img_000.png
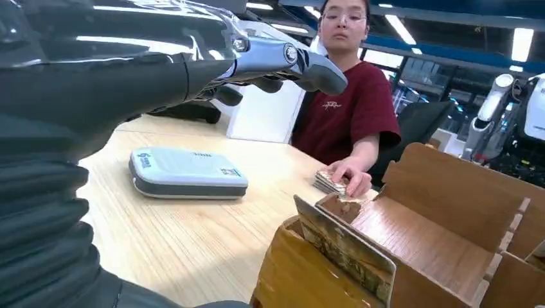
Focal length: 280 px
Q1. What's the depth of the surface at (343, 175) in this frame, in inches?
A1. The depth is 20.0 in.

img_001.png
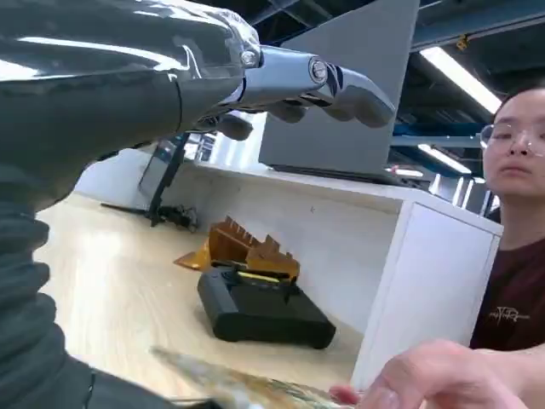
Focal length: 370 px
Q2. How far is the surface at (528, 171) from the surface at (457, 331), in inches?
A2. It comes to 11.9 in.

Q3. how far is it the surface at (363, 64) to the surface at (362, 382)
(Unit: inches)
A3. They're about 17.3 in apart.

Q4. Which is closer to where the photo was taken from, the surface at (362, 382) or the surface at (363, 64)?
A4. The surface at (362, 382) is in front.

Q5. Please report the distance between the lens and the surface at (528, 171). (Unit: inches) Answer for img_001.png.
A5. Around 23.2 in.

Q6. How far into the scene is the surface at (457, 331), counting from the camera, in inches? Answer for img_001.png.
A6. It's about 19.6 in away.

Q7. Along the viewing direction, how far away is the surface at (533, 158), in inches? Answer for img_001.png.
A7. Depth: 23.0 in.

